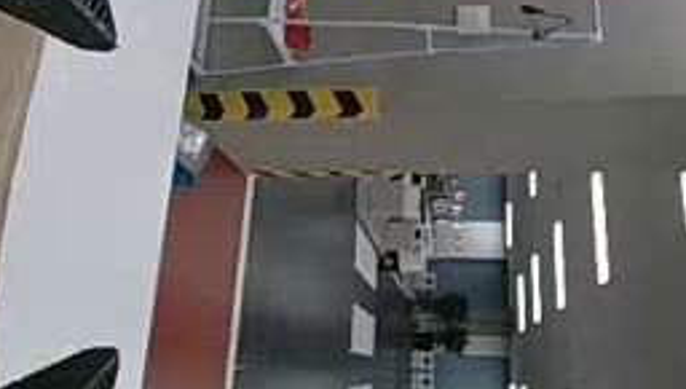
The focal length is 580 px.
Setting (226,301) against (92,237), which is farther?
(226,301)

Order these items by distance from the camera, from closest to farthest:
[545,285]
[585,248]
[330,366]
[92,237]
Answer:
[92,237], [330,366], [585,248], [545,285]

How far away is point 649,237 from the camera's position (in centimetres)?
469.8

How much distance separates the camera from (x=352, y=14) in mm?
2346

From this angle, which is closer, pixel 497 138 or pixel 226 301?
pixel 497 138

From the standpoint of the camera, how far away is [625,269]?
535.2cm

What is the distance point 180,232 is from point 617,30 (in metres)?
1.902

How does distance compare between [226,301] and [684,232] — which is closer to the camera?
[226,301]

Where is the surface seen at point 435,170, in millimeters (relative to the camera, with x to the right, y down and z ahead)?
(452, -118, 2844)

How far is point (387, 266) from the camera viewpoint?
9218 millimetres

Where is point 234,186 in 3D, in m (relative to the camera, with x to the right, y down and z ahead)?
(-0.571, -0.042, 3.075)

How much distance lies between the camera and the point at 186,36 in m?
0.613

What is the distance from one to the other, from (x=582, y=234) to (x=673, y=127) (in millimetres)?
5162

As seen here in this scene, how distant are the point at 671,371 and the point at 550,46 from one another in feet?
10.717

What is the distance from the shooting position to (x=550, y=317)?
29.581ft

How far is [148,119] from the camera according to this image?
1.764ft

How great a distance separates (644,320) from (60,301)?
17.336ft

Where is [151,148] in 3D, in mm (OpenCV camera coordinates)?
(-179, -43, 545)

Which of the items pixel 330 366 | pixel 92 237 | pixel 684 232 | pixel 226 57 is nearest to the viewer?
pixel 92 237

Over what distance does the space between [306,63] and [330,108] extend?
0.197m

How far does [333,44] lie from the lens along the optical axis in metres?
2.307

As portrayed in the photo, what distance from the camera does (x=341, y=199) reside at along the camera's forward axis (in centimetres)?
592.9

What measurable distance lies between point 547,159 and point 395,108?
33.81 inches
